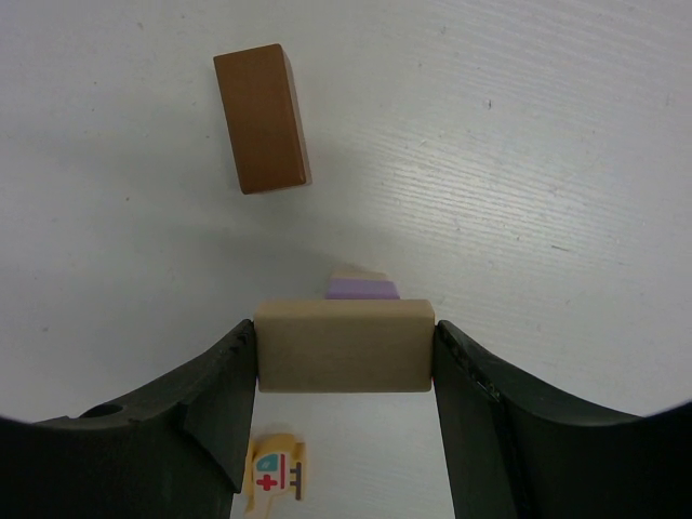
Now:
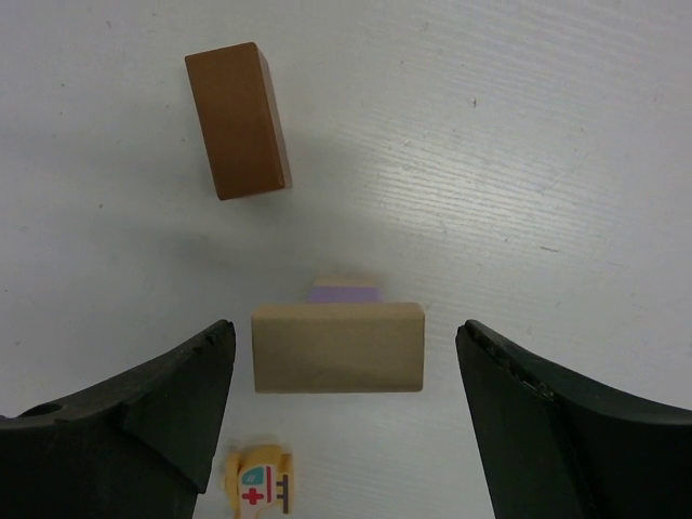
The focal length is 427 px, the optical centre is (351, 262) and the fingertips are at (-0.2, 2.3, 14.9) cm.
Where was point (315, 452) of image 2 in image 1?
[327, 442]
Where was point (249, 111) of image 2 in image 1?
[273, 111]
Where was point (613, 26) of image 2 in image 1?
[626, 31]
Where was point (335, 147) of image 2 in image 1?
[353, 146]
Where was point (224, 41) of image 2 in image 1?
[250, 42]
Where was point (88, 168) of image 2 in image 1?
[118, 164]
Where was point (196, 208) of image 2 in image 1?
[219, 201]
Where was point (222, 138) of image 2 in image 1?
[247, 135]
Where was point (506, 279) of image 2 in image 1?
[517, 277]
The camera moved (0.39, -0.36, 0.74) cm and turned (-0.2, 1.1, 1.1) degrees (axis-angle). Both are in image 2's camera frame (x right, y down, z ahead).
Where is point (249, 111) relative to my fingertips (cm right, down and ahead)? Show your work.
In image 1: (273, 111)
Lens distortion: small, but the point shifts too little to triangulate reliably
Estimated depth ≈ 17.4 cm
Right of the camera = (x - centre x) * depth / focal length = (249 - 351) * 17.4 / 427 = -4.2 cm
Down from the camera = (y - centre y) * depth / focal length = (111 - 262) * 17.4 / 427 = -6.2 cm
From the fingertips = (right, down, depth) - fingertips = (-4.2, -6.2, 17.4) - (-0.2, 2.3, 14.9) = (-4.0, -8.5, 2.5) cm
Between the fingers? no
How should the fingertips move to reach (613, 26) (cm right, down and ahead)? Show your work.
In image 1: (626, 31)
Lens distortion: small
Corrected for the turn = (626, 31) rotated by (0.2, -1.1, -1.1) degrees = (611, 27)
Shift in x = 611 - 613 = -2 px, too small to triangulate
Estimated depth ≈ 19.6 cm
Right of the camera ≈ 12.2 cm
Down from the camera ≈ -11.0 cm
From the fingertips = (right, down, depth) - fingertips = (12.2, -11.0, 19.6) - (-0.2, 2.3, 14.9) = (12.4, -13.3, 4.7) cm
Between the fingers? no
